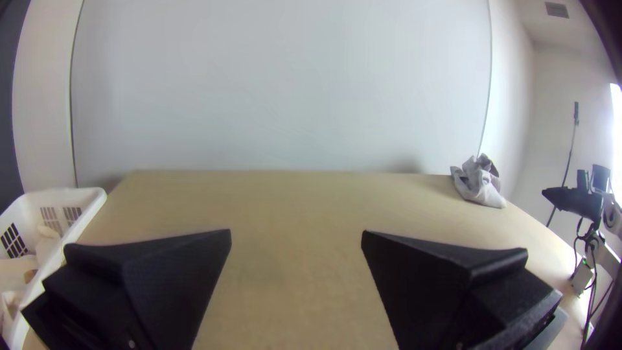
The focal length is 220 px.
Q: From the camera's point of view, how much farther is the point at (210,161) than the point at (226,285)? A rough figure will do. Tell me briefly.
A: 43 cm behind.
Q: From the camera's point of view, how much farther is the point at (253,274) than the point at (281,336)? A rough figure will do. Tell me briefly.
A: 7 cm behind.
Q: Measure the point at (325,26) to the point at (126,168), straight line. A rough figure will do. Tell me briefly.
A: The distance is about 78 cm.
Q: In this picture, how far from the camera is the point at (325,26)? A rough figure will do. Tell me briefly.
A: Approximately 56 cm.
